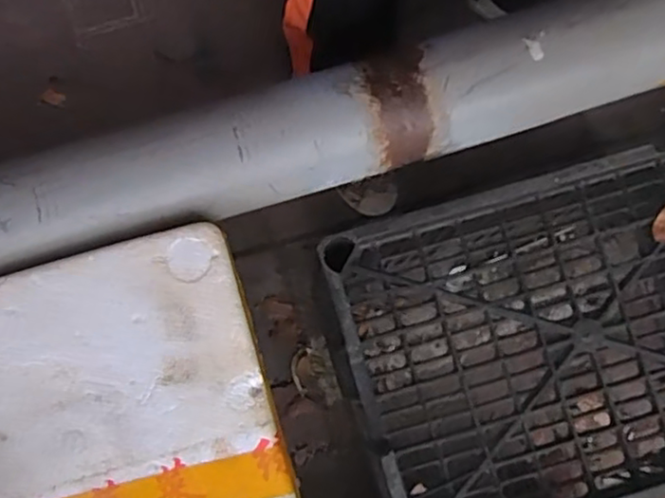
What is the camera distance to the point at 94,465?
22.11 inches

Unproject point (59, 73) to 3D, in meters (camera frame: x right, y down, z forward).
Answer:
(-0.428, -0.272, 1.047)

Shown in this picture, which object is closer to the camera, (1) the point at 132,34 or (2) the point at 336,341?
(2) the point at 336,341

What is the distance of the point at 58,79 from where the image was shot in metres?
1.044

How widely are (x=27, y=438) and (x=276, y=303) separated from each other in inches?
17.83

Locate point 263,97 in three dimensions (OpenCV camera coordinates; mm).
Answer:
(-64, -137, 620)

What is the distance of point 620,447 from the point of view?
684 millimetres

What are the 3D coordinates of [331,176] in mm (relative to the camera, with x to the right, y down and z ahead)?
(-2, -68, 648)

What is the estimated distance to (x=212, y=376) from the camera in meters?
0.579

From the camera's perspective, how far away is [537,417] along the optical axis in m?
0.677

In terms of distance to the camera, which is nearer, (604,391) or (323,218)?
(604,391)

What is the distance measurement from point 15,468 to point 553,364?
0.526m

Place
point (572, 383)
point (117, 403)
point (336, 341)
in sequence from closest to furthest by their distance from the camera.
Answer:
1. point (117, 403)
2. point (572, 383)
3. point (336, 341)

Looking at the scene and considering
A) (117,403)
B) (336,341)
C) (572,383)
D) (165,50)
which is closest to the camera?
(117,403)

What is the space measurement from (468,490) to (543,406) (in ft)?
0.380

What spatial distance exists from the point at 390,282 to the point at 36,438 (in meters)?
0.374

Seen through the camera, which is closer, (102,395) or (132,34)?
(102,395)

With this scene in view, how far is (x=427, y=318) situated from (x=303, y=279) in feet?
1.049

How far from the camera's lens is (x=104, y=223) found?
619mm

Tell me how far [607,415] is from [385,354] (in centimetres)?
23.5

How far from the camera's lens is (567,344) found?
0.691 meters

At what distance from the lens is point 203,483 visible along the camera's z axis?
55.8 centimetres

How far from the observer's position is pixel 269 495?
562 millimetres
